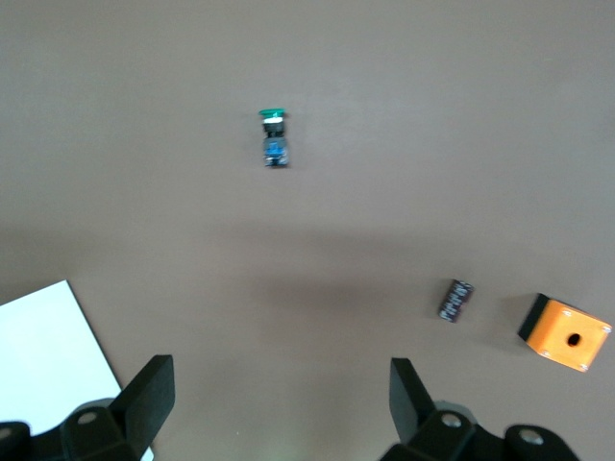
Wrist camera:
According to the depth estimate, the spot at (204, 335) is 62 centimeters from the camera.
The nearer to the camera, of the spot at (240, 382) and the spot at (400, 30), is the spot at (400, 30).
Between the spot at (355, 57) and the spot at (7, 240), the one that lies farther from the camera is the spot at (7, 240).
